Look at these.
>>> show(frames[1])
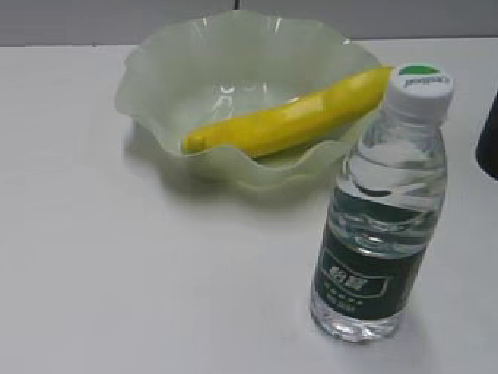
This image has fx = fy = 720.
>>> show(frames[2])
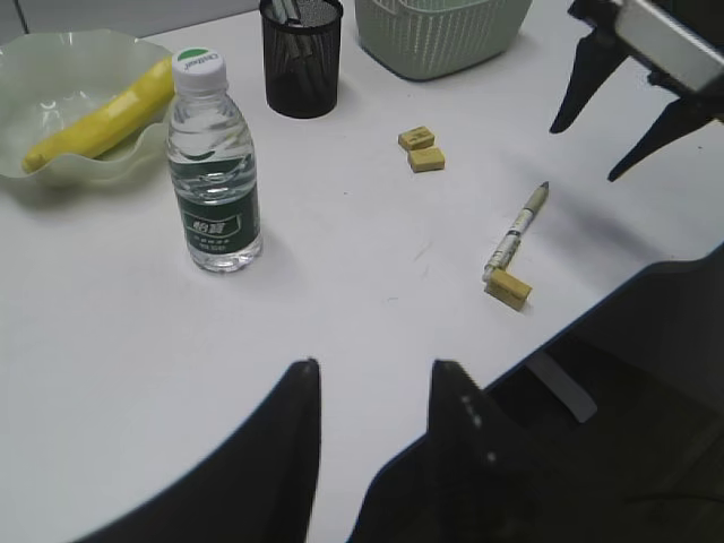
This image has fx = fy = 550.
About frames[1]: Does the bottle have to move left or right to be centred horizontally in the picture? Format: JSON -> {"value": "left"}
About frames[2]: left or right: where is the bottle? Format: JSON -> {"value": "left"}
